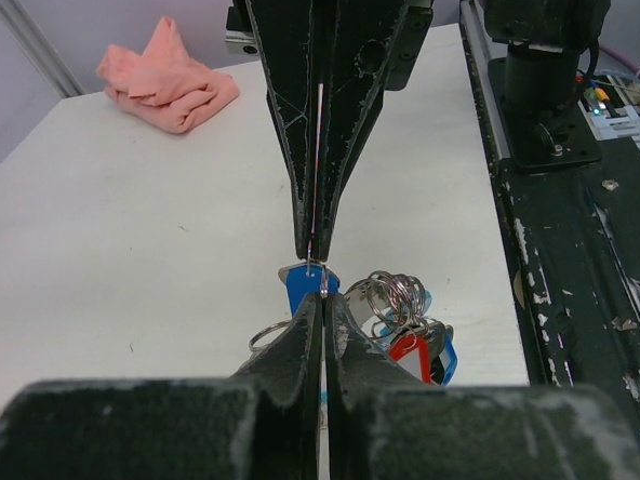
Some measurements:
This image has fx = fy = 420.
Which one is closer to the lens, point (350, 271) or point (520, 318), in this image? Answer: point (520, 318)
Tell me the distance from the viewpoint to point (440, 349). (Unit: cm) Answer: 19.1 cm
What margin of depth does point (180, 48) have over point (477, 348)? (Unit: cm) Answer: 38.2 cm
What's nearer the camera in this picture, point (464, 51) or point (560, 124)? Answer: point (560, 124)
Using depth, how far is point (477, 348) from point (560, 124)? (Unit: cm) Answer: 23.8 cm
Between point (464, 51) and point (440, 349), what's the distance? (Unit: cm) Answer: 47.6 cm
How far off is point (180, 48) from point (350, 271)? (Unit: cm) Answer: 51.2 cm
